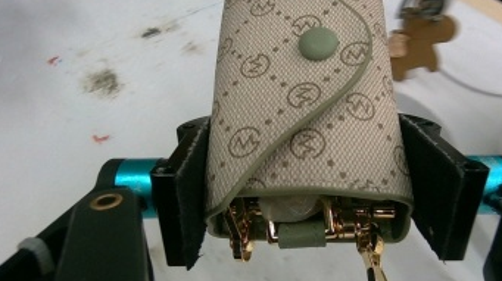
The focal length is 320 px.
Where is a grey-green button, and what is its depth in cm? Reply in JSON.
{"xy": [320, 38], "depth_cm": 9.2}
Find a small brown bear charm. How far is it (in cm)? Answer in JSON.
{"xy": [423, 33], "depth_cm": 20.4}
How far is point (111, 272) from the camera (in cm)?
5.3
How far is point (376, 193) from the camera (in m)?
0.085
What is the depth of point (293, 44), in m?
0.095
